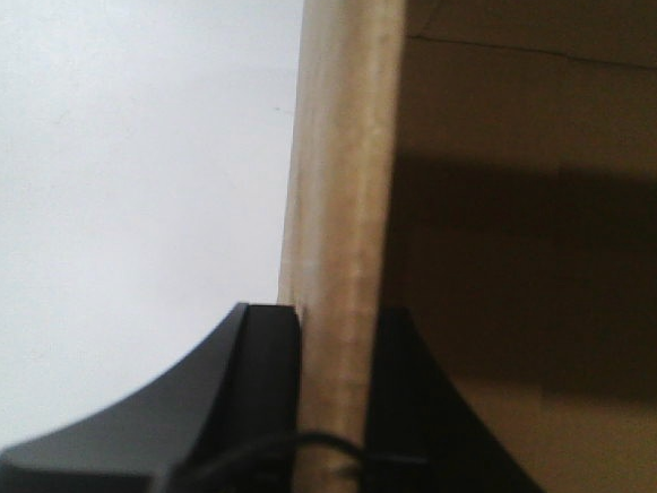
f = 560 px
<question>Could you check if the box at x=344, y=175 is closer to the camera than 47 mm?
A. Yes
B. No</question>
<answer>B</answer>
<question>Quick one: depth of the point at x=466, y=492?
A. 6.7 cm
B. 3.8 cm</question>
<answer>A</answer>
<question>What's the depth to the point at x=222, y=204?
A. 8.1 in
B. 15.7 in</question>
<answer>B</answer>
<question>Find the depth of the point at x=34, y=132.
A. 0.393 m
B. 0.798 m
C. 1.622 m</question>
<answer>A</answer>
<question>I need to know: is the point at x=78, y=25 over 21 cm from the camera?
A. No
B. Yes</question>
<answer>B</answer>
